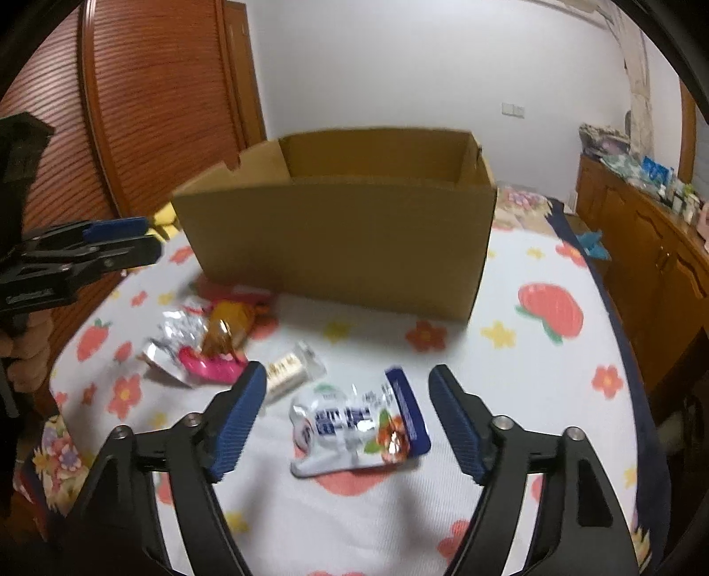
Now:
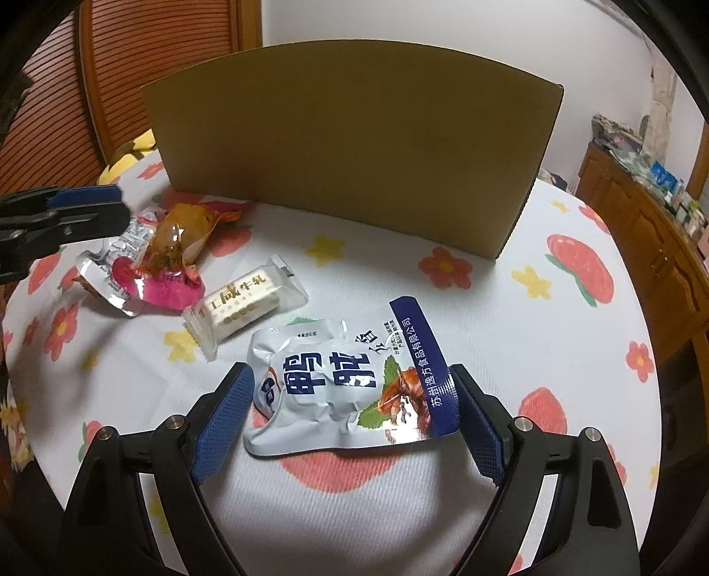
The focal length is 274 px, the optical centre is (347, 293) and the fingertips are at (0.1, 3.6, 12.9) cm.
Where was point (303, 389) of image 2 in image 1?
[328, 431]
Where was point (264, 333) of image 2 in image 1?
[300, 397]
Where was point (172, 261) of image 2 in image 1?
[224, 348]
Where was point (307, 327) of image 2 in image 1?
[328, 391]
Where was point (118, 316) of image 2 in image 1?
[179, 387]
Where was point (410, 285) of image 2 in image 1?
[398, 353]
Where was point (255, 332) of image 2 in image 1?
[294, 397]
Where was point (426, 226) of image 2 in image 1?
[408, 305]
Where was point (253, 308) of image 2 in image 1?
[289, 380]
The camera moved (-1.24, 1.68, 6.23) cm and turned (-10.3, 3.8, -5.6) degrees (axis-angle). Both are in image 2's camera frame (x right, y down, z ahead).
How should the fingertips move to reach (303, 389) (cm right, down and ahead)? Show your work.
Same point in image 1: (328, 431)
Lens distortion: too large to triangulate
Depth by eye ~ 9.7 cm
Right of the camera ~ -1.7 cm
Down from the camera ~ 3.6 cm
From the fingertips = (right, down, depth) - fingertips = (-1.7, 3.6, 9.7) - (0.1, 3.6, 12.9) = (-1.8, 0.0, -3.2) cm
Between the fingers? maybe
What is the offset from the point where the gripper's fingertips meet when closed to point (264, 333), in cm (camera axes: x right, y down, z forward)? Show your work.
Same point in image 1: (300, 397)
Lens distortion: too large to triangulate
Depth by eye ~ 12.3 cm
Right of the camera ~ -3.9 cm
Down from the camera ~ 1.9 cm
From the fingertips = (right, down, depth) - fingertips = (-3.9, 1.9, 12.3) - (0.1, 3.6, 12.9) = (-4.0, -1.7, -0.6) cm
Between the fingers? no
